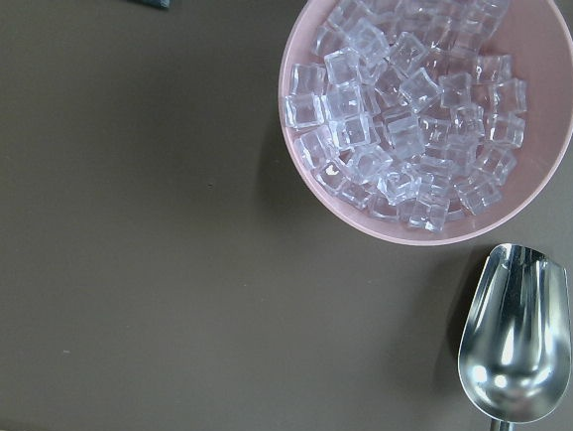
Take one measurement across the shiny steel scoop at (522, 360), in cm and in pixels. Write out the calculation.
Actual size ≈ 9.7 cm
Opposite edges: (458, 360), (570, 360)
Size in pixels = 570 - 458 = 112 px
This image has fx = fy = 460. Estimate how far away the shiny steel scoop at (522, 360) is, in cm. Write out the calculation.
Depth = focal length × actual size / size in pixels = 460 × 9.7 / 112 = 39.8 cm
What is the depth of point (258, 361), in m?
0.42
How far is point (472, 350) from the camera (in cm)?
39.4
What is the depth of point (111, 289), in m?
0.42
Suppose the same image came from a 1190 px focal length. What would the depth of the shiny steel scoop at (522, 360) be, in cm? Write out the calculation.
Depth = focal length × actual size / size in pixels = 1190 × 9.7 / 112 = 103.1 cm
